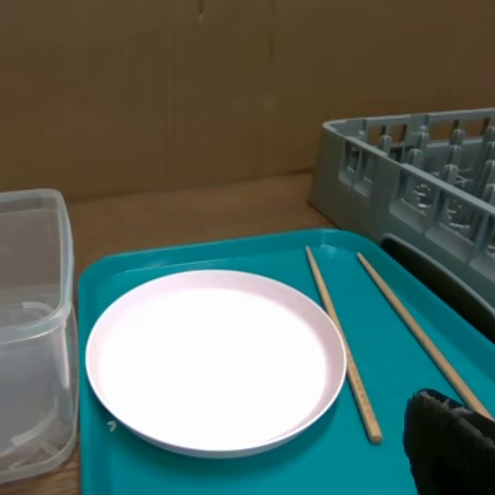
the square grey plastic dish rack @ (462,167) distance from lens	614 mm
the plate @ (215,349) physical width	181 mm
